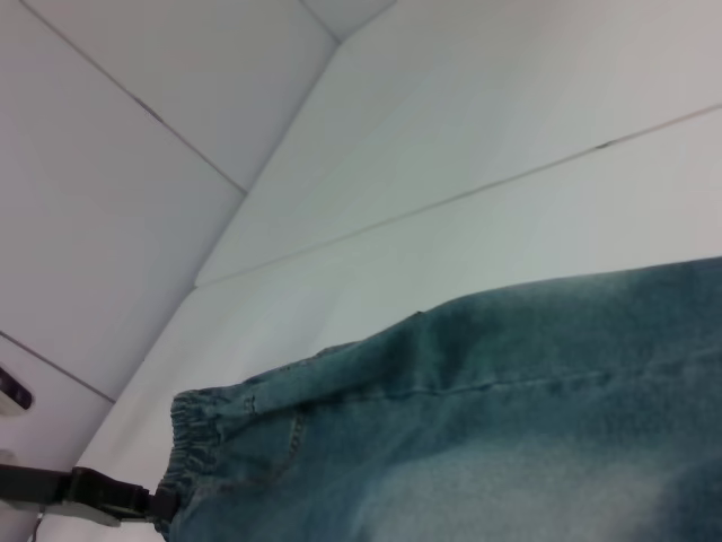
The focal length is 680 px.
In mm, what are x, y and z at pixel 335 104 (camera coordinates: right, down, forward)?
(-50, -262, 1061)

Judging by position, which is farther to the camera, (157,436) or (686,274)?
(157,436)

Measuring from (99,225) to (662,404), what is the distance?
0.851 meters

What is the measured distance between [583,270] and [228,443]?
0.298 metres

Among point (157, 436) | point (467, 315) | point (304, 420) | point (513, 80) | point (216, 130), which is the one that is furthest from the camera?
point (216, 130)

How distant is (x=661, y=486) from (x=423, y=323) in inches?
7.24

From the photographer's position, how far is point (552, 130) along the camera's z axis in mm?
556

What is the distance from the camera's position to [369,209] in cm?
72.5

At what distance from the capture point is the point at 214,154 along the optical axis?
109.8 centimetres

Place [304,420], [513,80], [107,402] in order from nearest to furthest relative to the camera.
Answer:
1. [304,420]
2. [513,80]
3. [107,402]

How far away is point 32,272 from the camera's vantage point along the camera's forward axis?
91.6 cm

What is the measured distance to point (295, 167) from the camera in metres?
1.022

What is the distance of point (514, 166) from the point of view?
563 millimetres

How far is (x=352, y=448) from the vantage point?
1.458 ft

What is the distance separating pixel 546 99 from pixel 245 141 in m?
0.654

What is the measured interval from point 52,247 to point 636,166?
2.538 feet

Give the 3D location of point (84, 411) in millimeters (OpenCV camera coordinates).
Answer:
(-385, 187, 935)

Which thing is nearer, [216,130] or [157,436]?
[157,436]

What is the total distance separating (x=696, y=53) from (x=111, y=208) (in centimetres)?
78.8

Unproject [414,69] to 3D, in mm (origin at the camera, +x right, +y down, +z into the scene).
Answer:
(61, -266, 893)

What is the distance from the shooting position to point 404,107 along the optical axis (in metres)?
0.837

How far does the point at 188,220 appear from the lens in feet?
3.465

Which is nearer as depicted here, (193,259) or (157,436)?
(157,436)
